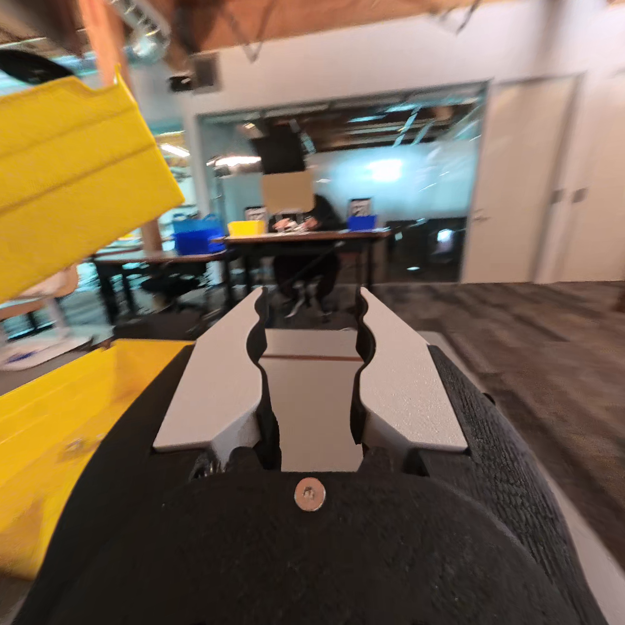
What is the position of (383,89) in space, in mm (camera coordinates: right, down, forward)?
(860, -2710, 3184)

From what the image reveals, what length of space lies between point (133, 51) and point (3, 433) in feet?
12.759

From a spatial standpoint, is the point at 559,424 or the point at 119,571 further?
the point at 559,424

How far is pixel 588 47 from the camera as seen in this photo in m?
2.820

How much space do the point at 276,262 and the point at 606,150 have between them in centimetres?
415.2

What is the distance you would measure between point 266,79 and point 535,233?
159.39 inches

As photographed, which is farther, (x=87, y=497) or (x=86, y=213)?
(x=86, y=213)

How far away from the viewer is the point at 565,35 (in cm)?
281.5

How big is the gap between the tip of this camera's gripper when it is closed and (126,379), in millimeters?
520

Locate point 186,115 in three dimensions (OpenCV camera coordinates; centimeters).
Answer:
(-171.9, -268.2, 357.3)

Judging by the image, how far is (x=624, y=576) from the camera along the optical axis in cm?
22.4

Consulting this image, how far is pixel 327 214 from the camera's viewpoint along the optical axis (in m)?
2.346

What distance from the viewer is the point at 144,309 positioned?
277.3 cm

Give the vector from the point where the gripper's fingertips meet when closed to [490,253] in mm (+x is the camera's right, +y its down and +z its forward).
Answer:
(2501, -811, 3526)

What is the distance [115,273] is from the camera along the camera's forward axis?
2.084m

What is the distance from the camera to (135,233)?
12.959 feet

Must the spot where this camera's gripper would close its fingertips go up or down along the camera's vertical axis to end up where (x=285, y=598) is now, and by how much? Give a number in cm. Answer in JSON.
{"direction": "down", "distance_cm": 5.6}

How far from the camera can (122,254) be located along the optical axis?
2.264 metres

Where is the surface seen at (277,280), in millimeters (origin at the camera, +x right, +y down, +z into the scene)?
(-310, -284, 2344)

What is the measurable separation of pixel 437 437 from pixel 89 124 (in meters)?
0.298

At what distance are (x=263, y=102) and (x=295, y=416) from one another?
13.758 feet

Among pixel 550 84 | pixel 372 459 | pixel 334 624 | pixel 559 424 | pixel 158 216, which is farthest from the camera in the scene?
pixel 550 84

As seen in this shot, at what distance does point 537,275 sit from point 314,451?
4.546 metres

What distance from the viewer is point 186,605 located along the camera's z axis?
0.125 feet

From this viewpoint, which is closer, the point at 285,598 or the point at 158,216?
the point at 285,598

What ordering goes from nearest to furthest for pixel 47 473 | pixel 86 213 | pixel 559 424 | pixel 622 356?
pixel 86 213 < pixel 47 473 < pixel 559 424 < pixel 622 356

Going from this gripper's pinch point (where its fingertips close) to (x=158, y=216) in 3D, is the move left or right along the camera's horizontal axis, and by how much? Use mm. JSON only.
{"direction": "left", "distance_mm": 150}
